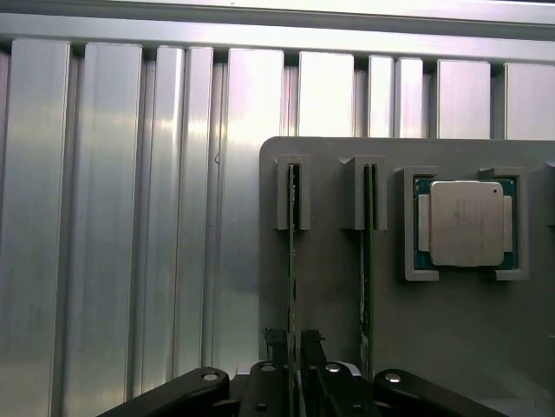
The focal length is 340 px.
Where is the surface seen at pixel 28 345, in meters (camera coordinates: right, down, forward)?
(-0.134, 0.071, 0.181)

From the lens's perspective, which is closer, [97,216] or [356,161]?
[356,161]

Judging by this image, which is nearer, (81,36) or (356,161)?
(356,161)

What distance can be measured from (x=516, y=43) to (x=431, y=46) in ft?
0.167

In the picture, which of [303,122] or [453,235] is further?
[303,122]

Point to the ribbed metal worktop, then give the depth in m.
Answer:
(104, 217), 0.185 m

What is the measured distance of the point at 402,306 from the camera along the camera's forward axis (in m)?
0.180

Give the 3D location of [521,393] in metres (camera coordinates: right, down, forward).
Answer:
(0.132, 0.097, 0.182)

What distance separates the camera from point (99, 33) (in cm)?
18.8

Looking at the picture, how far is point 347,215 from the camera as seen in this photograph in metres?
0.173

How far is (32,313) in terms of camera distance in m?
0.182

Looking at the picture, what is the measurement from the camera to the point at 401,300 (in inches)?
7.10

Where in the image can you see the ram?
[293, 253]

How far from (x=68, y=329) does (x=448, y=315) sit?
0.673ft

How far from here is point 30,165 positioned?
0.605ft

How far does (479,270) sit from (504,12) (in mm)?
151

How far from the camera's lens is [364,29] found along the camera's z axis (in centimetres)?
19.6

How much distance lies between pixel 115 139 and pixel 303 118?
0.104 meters

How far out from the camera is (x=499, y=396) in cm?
18.2
